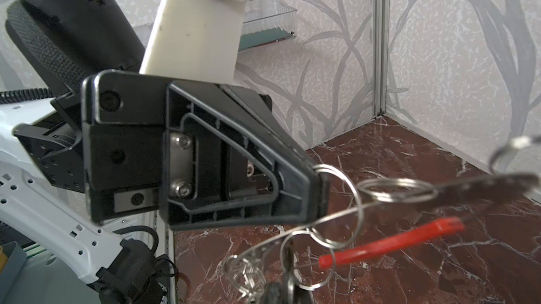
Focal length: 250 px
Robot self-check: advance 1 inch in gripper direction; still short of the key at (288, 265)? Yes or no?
no
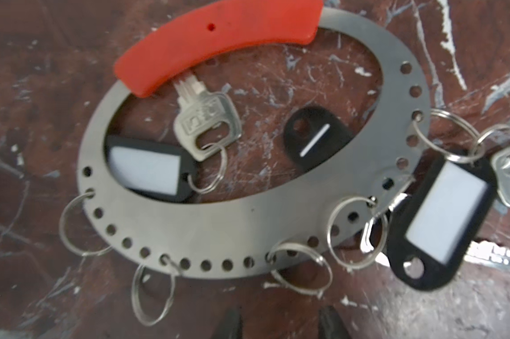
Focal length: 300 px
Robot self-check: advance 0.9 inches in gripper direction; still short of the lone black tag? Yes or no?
yes
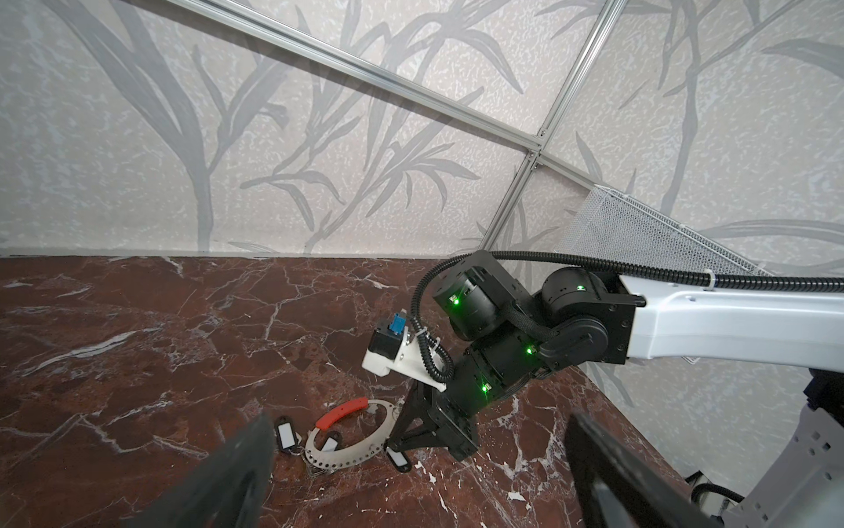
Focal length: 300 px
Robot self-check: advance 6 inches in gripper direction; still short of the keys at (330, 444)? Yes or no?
yes
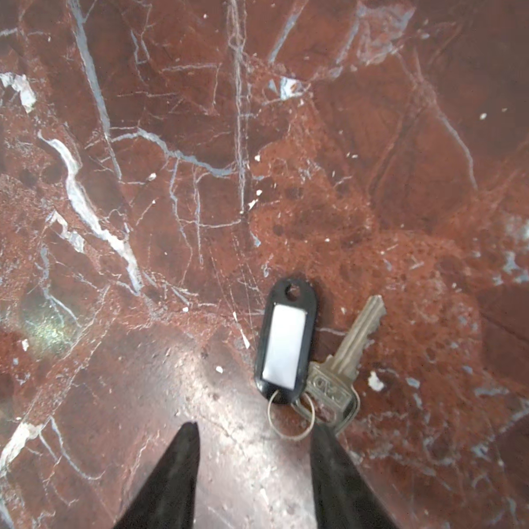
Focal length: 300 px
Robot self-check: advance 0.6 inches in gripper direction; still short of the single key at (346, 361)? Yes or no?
yes
